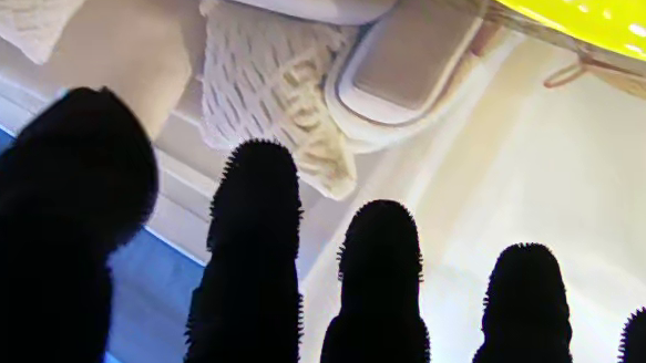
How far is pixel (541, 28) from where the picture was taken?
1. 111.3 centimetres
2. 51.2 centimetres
2
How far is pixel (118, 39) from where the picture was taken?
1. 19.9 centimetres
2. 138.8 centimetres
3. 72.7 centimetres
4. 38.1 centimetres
3
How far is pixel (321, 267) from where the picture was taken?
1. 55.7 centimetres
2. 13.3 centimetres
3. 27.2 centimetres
1
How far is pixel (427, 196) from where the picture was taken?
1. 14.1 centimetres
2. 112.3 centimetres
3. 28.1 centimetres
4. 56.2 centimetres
4
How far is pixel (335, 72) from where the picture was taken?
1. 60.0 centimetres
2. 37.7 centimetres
1
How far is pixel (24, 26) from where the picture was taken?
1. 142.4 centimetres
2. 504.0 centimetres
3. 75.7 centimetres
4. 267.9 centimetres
3
